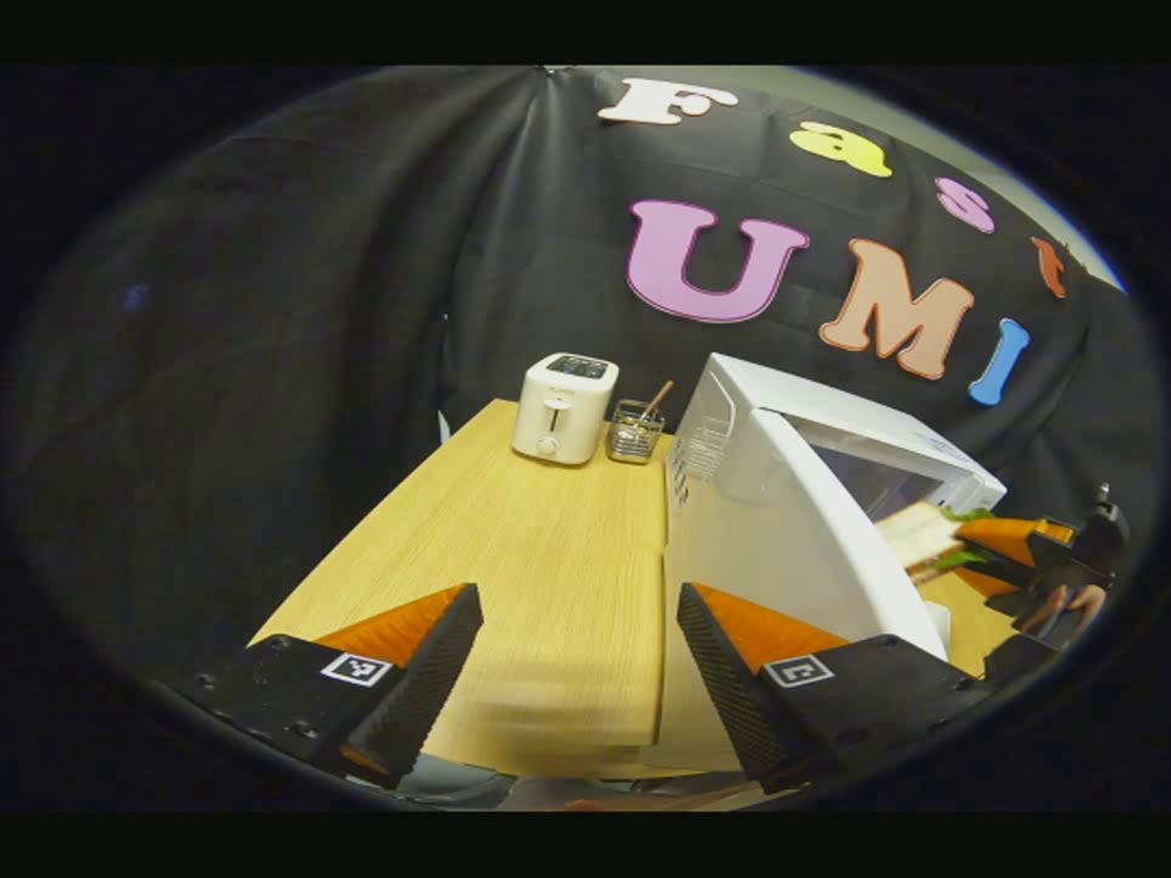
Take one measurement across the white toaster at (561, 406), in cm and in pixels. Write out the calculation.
True size ≈ 12.4 cm
Edge pixels: (520, 396), (604, 417)
Size in the image = √((604 - 520)² + (417 - 396)²) = 87 px
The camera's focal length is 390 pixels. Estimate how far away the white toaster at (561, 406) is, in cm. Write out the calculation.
Distance from the camera = focal length × true size / size in the image = 390 × 12.4 / 87 = 55.6 cm
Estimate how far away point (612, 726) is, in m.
0.228
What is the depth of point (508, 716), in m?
0.221
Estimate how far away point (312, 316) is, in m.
0.386
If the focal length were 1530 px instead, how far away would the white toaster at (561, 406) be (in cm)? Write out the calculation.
Distance from the camera = focal length × true size / size in the image = 1530 × 12.4 / 87 = 218.1 cm
